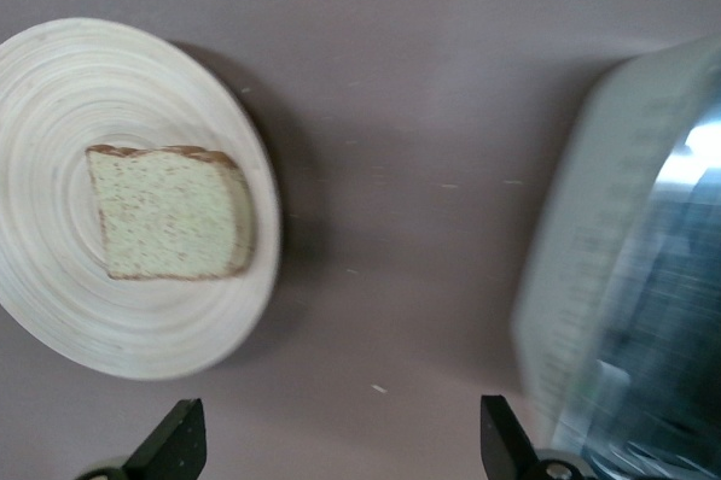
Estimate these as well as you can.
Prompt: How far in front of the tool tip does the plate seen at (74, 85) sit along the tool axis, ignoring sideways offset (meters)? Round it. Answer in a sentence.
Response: The approach depth from the fingertips to the plate seen at (74, 85) is about 0.23 m.

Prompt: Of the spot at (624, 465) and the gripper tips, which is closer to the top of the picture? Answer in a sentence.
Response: The gripper tips are closer to the top edge than the spot at (624, 465).

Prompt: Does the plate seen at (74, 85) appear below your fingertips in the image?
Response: No.

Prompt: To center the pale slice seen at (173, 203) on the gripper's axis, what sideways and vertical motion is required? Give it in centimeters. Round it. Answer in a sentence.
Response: In the gripper frame, pointing the fingers straight at the pale slice seen at (173, 203) calls for a shift of 15 cm left and 6 cm up.

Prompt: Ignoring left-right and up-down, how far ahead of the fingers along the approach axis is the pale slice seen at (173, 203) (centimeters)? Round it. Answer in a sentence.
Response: Counting only the direction the gripper points, the pale slice seen at (173, 203) is ahead of the jaw tips by 23 cm.

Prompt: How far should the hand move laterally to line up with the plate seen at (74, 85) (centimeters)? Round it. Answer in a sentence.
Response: The lateral move that lines the hand up with the plate seen at (74, 85) is 23 cm left.

